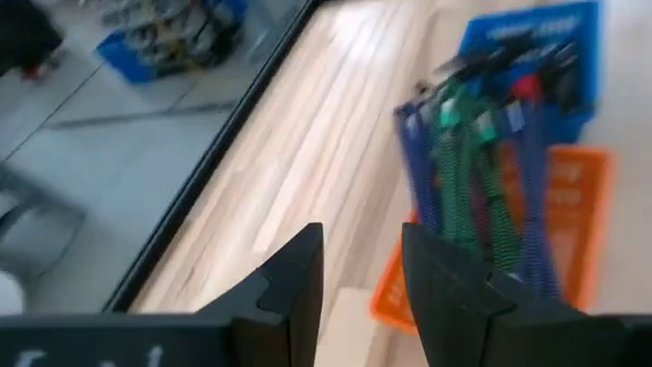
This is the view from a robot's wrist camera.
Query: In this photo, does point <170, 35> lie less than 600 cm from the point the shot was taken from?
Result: Yep.
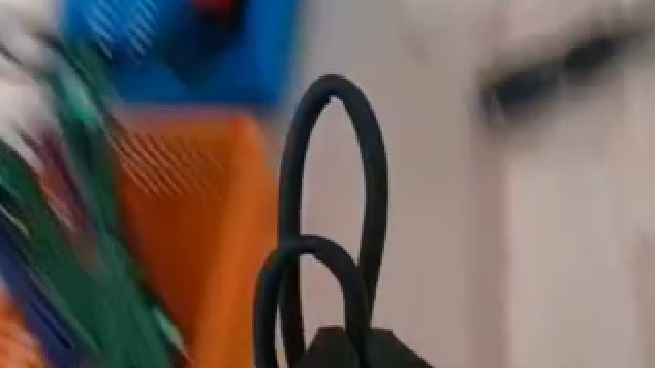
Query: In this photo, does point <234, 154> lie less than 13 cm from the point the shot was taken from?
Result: Nope.
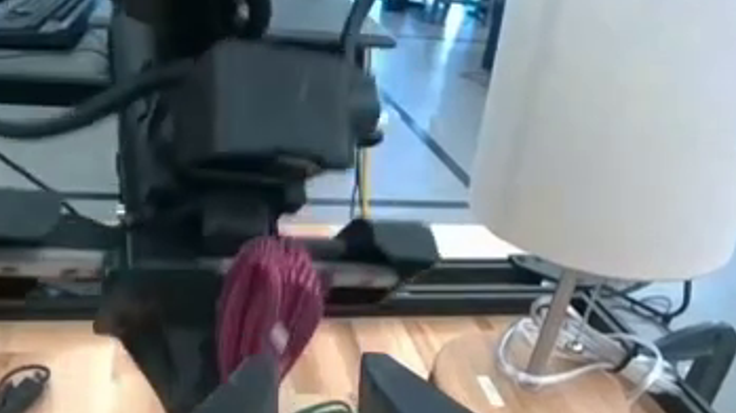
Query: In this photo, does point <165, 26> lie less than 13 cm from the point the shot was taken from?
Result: Nope.
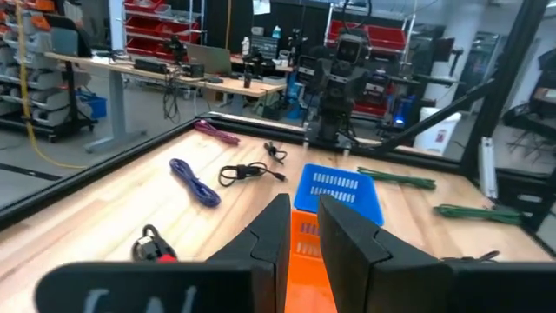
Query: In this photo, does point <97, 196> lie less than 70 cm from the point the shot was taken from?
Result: Yep.
